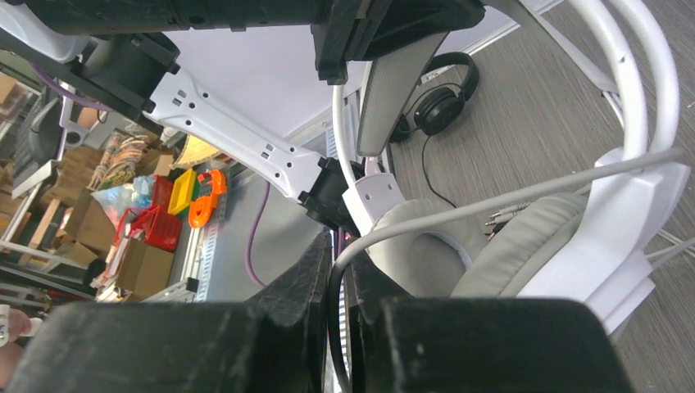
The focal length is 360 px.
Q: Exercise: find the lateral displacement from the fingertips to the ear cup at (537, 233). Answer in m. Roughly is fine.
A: 0.09 m right
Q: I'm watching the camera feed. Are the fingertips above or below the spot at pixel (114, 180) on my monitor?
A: below
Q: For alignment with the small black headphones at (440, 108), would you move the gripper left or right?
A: right
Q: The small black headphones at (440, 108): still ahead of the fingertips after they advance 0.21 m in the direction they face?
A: yes
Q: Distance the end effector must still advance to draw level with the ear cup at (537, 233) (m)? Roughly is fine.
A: 0.01 m
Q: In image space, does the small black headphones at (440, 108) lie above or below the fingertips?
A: above
